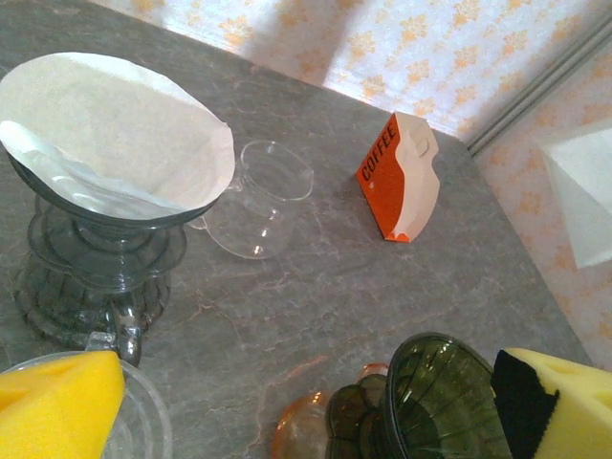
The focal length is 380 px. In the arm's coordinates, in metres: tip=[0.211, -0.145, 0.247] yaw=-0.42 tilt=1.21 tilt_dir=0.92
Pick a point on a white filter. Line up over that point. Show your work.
White filter: pixel (115, 134)
Spot straight below the gripper: below the picture
Error right in the picture ~ -0.078 m
Error up in the picture ~ 0.145 m
Picture right, in the arm's axes = (cos(yaw), sin(yaw)) = (cos(-0.42), sin(-0.42)) = (0.913, -0.408)
Picture up, in the arm's axes = (-sin(yaw), cos(yaw)) = (0.408, 0.913)
Move = error right * picture right + error up * picture up = -0.078 * (0.913, -0.408) + 0.145 * (0.408, 0.913) = (-0.012, 0.164) m
Goal = tip + move = (0.211, -0.145) + (-0.012, 0.164) = (0.199, 0.019) m
Length of the move = sqrt((-0.012)**2 + 0.164**2) = 0.164 m
Lined up to begin with (within 0.02 m)? 0.164 >= 0.02, so no
